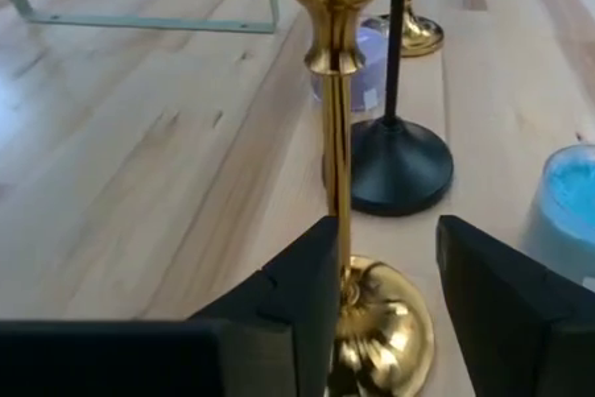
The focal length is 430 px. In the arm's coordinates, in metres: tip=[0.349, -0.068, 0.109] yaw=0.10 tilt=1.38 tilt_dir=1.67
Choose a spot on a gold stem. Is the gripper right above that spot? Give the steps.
Gold stem: at (337, 82)
Spot straight below the gripper: (374, 379)
Offset right in the picture ≈ -0.015 m
Offset up in the picture ≈ -0.001 m
Picture right, in the arm's axes = (cos(yaw), sin(yaw)) = (cos(0.10), sin(0.10)) = (0.995, 0.100)
Picture up, in the arm's axes = (-sin(yaw), cos(yaw)) = (-0.100, 0.995)
Move = offset right · picture right + offset up · picture up = -0.015 · (0.995, 0.100) + (-0.001) · (-0.100, 0.995) = (-0.015, -0.002) m
Target = tip + move = (0.349, -0.068) + (-0.015, -0.002) = (0.334, -0.070) m
Length of the move = √((-0.015)² + (-0.002)²) = 0.015 m
Lined up (within 0.02 m)? 0.015 < 0.02, so yes
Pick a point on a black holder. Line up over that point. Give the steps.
Black holder: at (404, 166)
Spot straight below the gripper: (374, 379)
Offset right in the picture ≈ 0.016 m
Offset up in the picture ≈ 0.099 m
Picture right, in the arm's axes = (cos(yaw), sin(yaw)) = (cos(0.10), sin(0.10)) = (0.995, 0.100)
Picture up, in the arm's axes = (-sin(yaw), cos(yaw)) = (-0.100, 0.995)
Move = offset right · picture right + offset up · picture up = 0.016 · (0.995, 0.100) + 0.099 · (-0.100, 0.995) = (0.006, 0.100) m
Target = tip + move = (0.349, -0.068) + (0.006, 0.100) = (0.355, 0.032) m
Length of the move = √(0.006² + 0.100²) = 0.100 m
Lined up already (within 0.02 m)? 0.100 ≥ 0.02, so no
